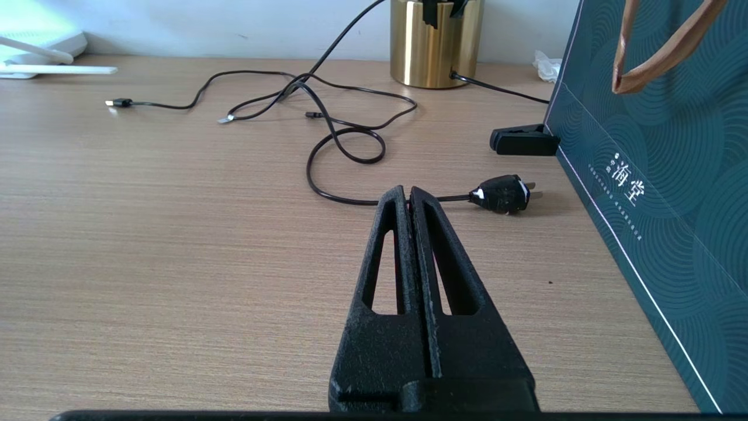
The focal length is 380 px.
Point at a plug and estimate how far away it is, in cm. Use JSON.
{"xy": [499, 195], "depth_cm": 29.1}
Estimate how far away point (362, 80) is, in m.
0.514
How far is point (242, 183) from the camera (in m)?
0.331
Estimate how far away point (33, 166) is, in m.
0.355
